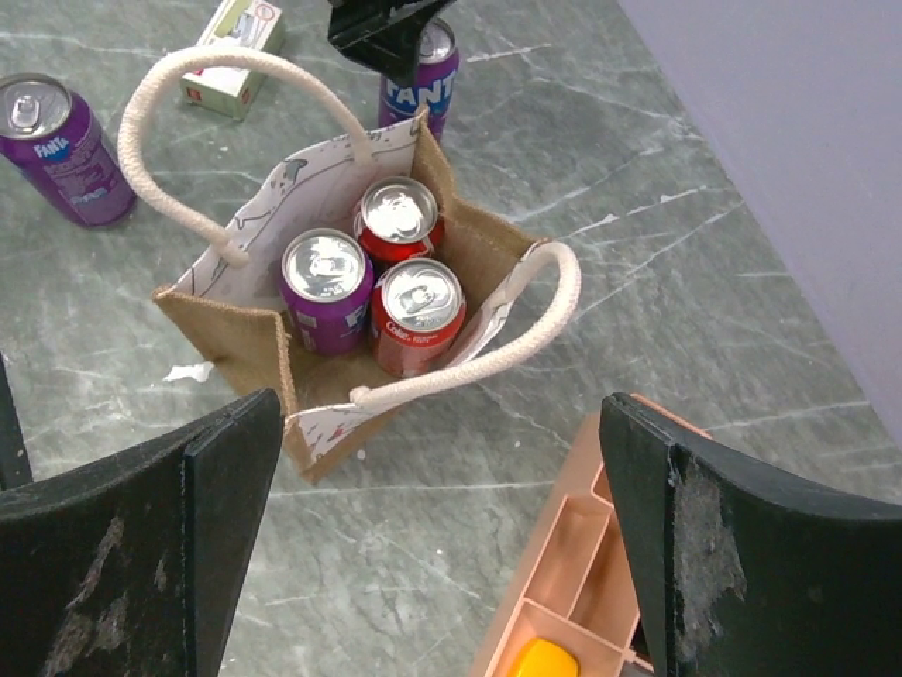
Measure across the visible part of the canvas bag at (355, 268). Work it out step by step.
Physical size ≈ 20.4 cm
Edges: (172, 52), (456, 386)
Apparent size = sqrt((456 - 172)^2 + (386 - 52)^2) = 438 px
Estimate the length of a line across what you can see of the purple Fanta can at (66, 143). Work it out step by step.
Physical size ≈ 6.4 cm
Edges: (29, 179), (94, 117)
Apparent size = sqrt((94 - 29)^2 + (179 - 117)^2) = 90 px
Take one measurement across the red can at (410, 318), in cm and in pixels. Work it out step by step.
Physical size ≈ 6.2 cm
Edges: (372, 318), (464, 318)
Apparent size = 464 - 372 = 92 px
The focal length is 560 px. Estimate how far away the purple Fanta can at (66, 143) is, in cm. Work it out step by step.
Depth = focal length * physical size / apparent size = 560 * 6.4 / 90 = 39.8 cm
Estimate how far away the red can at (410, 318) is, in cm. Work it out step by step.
Depth = focal length * physical size / apparent size = 560 * 6.2 / 92 = 37.7 cm
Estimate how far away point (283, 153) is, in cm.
52.1
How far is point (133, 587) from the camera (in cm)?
7.7
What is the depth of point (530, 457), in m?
0.473
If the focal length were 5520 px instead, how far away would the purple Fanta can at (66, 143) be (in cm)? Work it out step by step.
Depth = focal length * physical size / apparent size = 5520 * 6.4 / 90 = 392.5 cm
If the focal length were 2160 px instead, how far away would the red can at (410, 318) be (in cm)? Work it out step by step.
Depth = focal length * physical size / apparent size = 2160 * 6.2 / 92 = 145.6 cm
